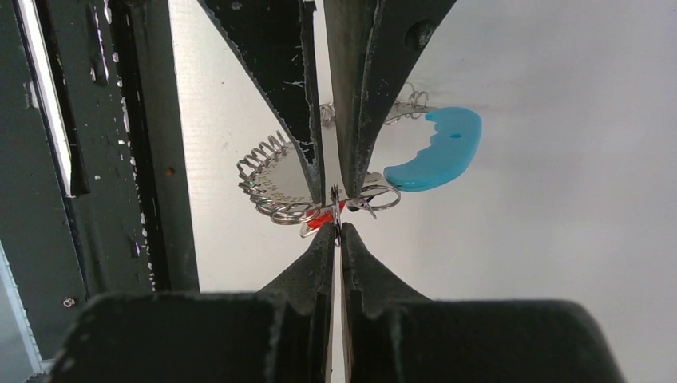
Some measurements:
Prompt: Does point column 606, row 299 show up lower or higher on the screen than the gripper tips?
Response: Point column 606, row 299 is lower in the photo.

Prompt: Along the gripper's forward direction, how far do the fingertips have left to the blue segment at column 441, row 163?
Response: Still 1.6 inches.

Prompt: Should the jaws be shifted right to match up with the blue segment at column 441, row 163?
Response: Yes

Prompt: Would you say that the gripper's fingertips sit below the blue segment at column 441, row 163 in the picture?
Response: Yes.

